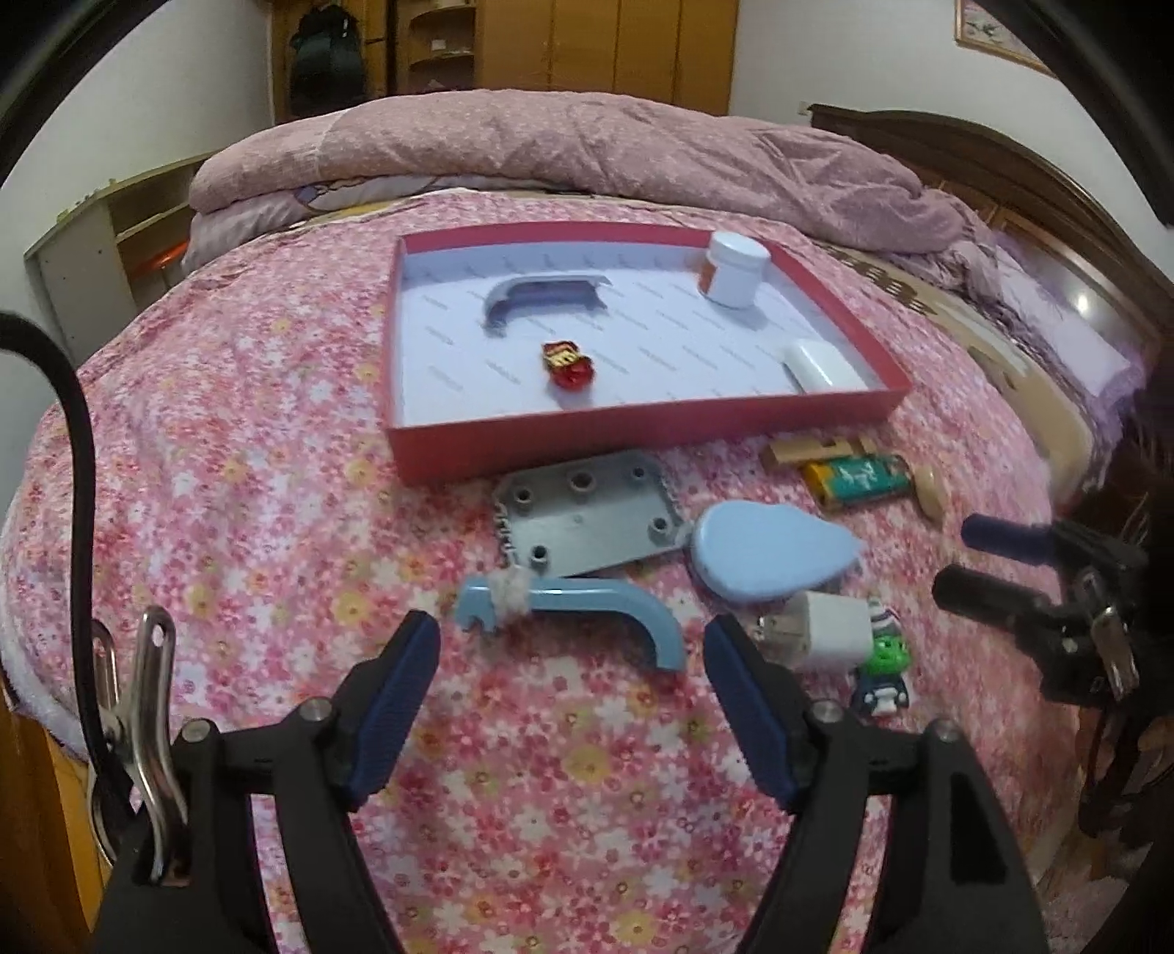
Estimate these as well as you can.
In this image, the depth of the grey plate at pixel <572, 518> is roughly 6.4 inches.
The estimated length of the grey plate at pixel <572, 518> is 2.7 inches.
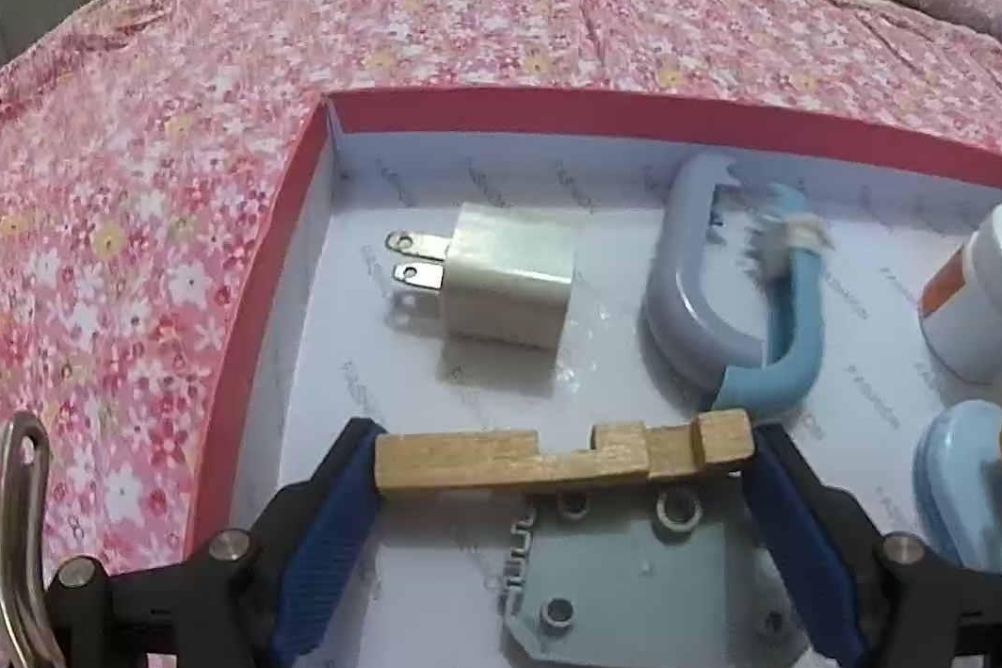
In this image, the depth of the white charger plug at pixel <504, 273> is roughly 4.8 inches.
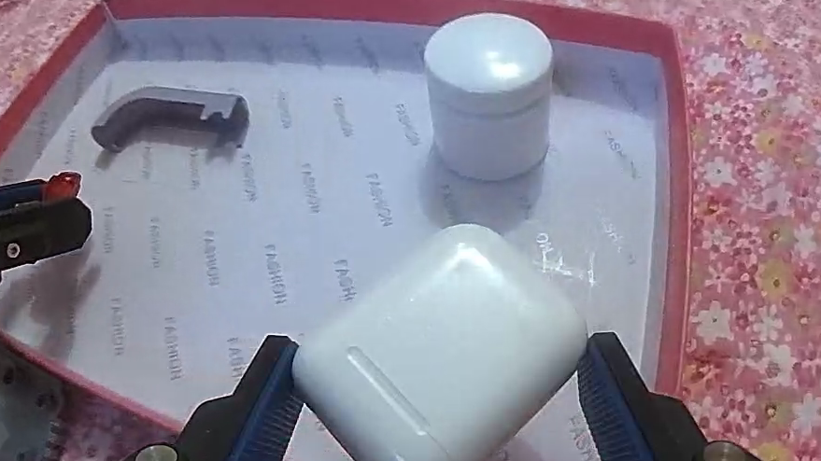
In this image, the depth of the white jar at pixel <488, 65> is roughly 6.7 inches.
